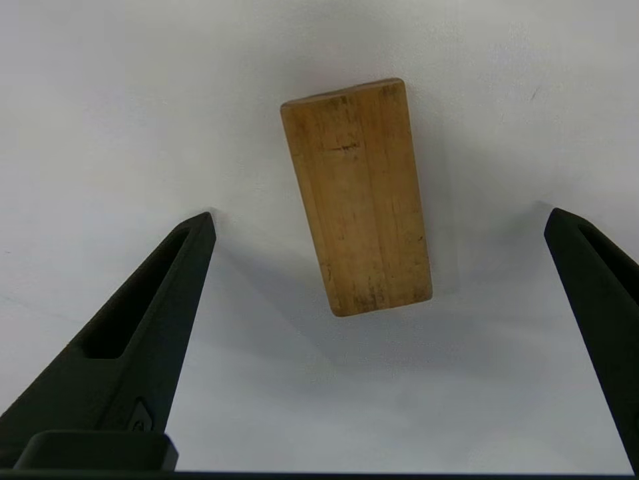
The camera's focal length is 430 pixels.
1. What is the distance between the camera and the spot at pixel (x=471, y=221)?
0.149 metres
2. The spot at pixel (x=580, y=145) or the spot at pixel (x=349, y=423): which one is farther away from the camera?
the spot at pixel (x=349, y=423)
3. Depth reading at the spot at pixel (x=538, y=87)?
0.131 metres
